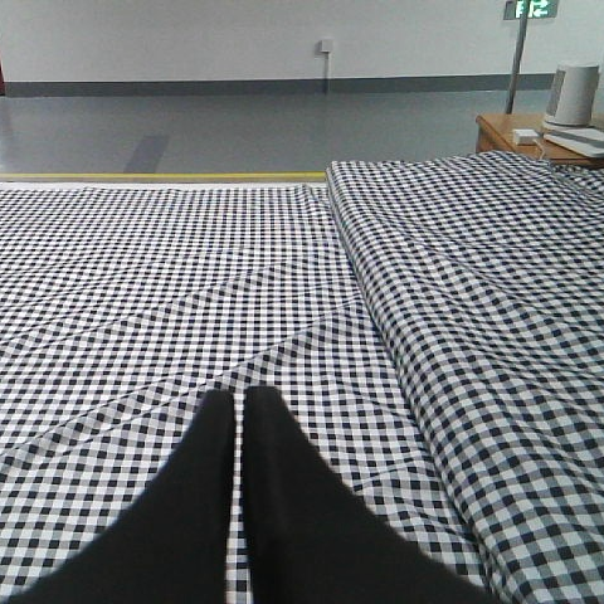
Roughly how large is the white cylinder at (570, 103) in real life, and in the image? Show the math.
Physical span ~ 17.2 cm
Opposite edges: (566, 125), (578, 64)
Apparent span = sqrt((578 - 566)**2 + (125 - 64)**2) = 62 px
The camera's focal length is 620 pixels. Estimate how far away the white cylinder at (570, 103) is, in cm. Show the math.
Depth = focal length * physical span / apparent span = 620 * 17.2 / 62 = 172.0 cm
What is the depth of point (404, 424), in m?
0.762
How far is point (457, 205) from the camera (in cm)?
117.4
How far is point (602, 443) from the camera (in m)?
0.605
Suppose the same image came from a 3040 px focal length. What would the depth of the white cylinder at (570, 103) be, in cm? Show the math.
Depth = focal length * physical span / apparent span = 3040 * 17.2 / 62 = 843.4 cm
